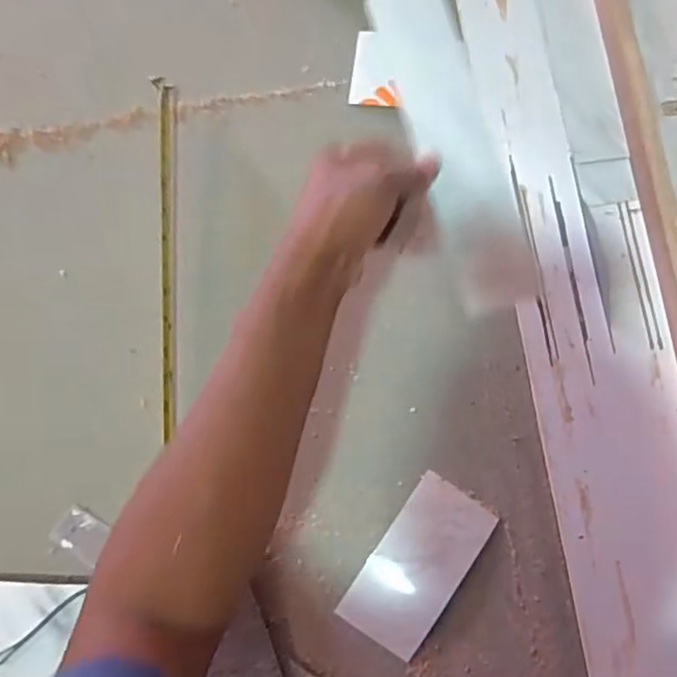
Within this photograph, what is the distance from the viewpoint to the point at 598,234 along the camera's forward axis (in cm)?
59.4

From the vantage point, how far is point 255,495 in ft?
1.286

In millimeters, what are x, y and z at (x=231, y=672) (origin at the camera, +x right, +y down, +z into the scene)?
(-90, 295, 551)

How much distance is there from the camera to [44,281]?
72.0 cm

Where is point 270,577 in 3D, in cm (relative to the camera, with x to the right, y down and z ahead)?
(-5.7, 21.8, 56.9)

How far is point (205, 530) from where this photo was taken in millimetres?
372

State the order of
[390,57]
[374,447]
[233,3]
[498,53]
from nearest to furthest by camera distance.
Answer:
[390,57] < [374,447] < [498,53] < [233,3]

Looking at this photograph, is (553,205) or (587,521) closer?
(587,521)

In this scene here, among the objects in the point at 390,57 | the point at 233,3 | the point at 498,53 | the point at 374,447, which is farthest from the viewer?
the point at 233,3

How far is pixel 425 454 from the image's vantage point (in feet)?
1.894

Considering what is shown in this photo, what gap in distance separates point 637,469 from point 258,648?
0.377m

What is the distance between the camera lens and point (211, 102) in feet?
2.293

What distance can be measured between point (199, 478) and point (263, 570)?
0.770ft

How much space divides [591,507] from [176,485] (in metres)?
0.367

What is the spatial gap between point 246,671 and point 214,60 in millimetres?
595

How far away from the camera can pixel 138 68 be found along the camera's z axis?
71.1cm

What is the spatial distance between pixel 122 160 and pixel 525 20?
433 mm

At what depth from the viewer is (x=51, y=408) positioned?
729mm

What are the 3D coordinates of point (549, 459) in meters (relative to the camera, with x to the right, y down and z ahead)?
(0.197, 0.114, 0.553)

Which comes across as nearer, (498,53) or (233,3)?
(498,53)

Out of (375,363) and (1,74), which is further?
(1,74)

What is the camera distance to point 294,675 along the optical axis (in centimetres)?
54.4

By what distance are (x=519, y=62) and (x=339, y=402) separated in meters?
0.391
